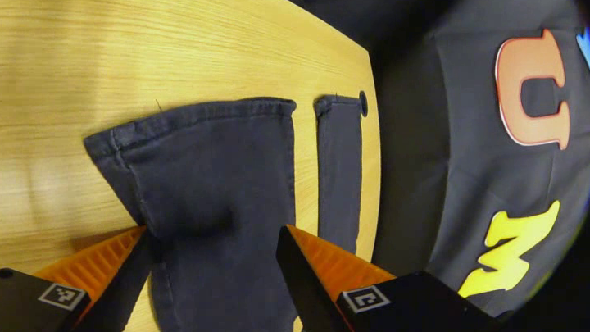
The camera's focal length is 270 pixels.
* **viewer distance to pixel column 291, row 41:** 262 mm
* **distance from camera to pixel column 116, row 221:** 120 mm
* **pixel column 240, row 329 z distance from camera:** 206 mm
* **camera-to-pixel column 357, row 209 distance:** 472 mm
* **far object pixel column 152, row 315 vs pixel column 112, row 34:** pixel column 152, row 315
